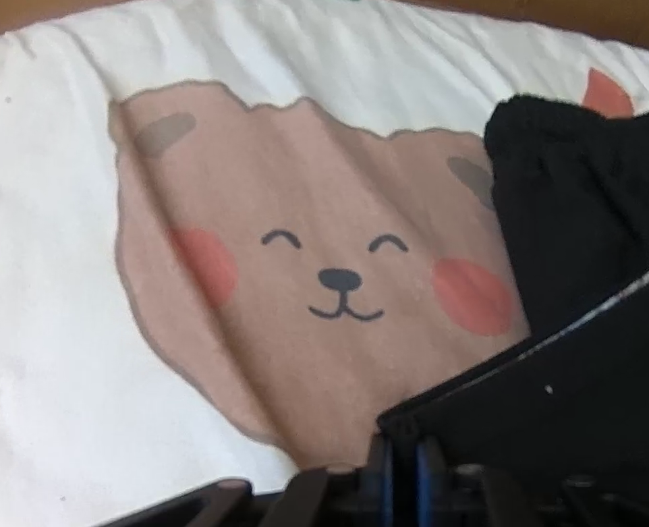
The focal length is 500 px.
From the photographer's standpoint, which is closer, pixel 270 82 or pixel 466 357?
pixel 466 357

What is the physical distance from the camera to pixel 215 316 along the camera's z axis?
0.584 ft

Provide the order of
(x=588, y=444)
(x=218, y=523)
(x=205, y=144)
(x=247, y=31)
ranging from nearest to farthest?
(x=218, y=523)
(x=588, y=444)
(x=205, y=144)
(x=247, y=31)

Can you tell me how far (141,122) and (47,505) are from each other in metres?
0.171

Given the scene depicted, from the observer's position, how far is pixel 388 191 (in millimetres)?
224

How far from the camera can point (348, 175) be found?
224 mm

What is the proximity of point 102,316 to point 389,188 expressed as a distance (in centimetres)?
13.5

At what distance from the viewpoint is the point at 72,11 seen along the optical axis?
1.076 feet

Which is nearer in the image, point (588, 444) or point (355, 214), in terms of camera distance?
point (588, 444)

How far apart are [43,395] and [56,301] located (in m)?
0.037

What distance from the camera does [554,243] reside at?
0.191m

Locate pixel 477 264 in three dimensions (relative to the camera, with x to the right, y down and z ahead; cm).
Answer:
(6.7, 0.0, 21.0)

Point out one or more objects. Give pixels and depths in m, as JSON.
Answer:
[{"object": "smiling brown bear", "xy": [330, 285], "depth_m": 0.192}]

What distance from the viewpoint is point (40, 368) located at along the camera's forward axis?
15.5 centimetres

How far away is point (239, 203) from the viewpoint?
0.205 metres

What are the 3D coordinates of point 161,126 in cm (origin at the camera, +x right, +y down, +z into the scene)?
(-7.9, -6.6, 22.3)

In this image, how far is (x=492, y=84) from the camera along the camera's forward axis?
29.0 cm

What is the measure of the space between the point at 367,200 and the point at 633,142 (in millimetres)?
146
